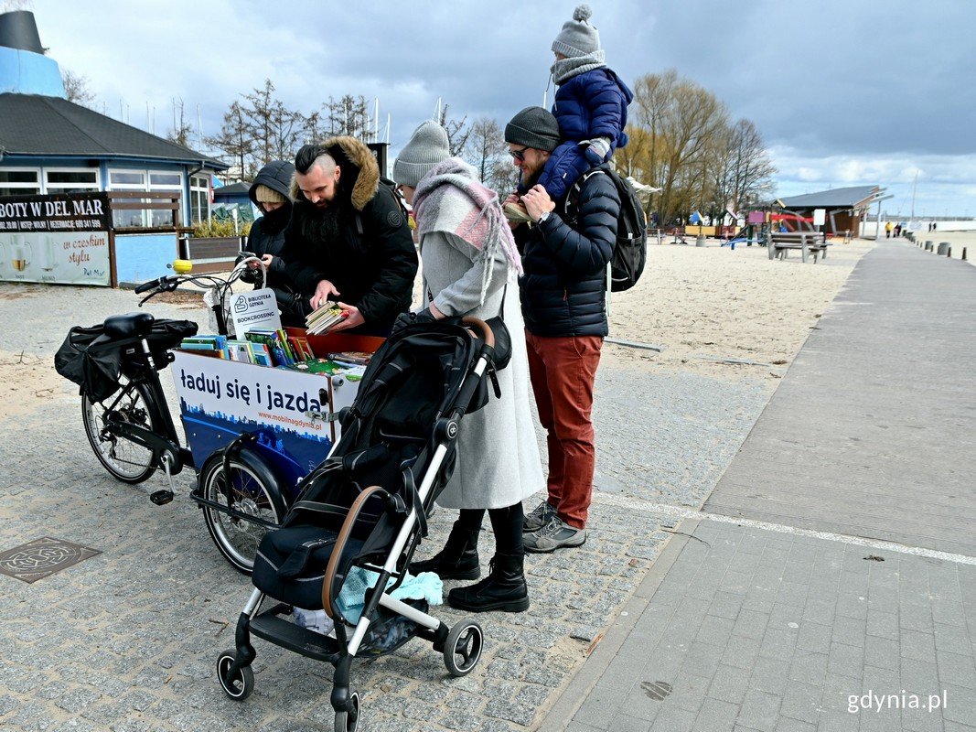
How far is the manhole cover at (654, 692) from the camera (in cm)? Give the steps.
Opposite edges: (640, 687), (673, 690)
True span ≈ 12.0 cm
Apparent span = sqrt((673 - 640)^2 + (690 - 687)^2) = 33 px
Focal length ≈ 800 px
Distance from the camera = focal length * true span / apparent span = 800 * 12.0 / 33 = 290.9 cm
